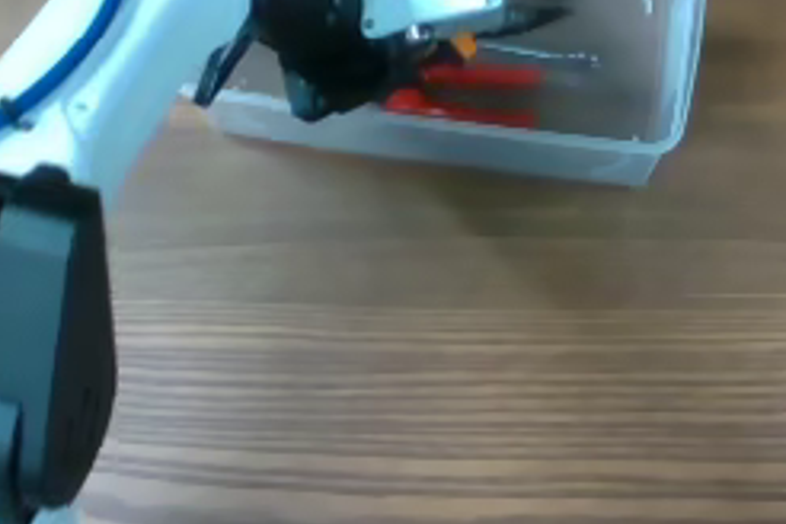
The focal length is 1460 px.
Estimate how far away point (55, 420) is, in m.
0.49
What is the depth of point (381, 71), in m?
0.78
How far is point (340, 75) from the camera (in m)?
0.79
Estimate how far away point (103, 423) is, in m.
0.54
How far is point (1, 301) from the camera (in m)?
0.47
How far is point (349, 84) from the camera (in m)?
0.79
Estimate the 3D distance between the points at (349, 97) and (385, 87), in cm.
2.0
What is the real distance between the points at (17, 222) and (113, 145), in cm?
7.3
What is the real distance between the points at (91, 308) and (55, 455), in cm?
5.1
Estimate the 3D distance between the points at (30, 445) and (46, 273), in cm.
6.2
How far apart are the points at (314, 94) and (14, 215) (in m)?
0.34
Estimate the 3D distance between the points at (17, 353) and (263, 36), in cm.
30.9
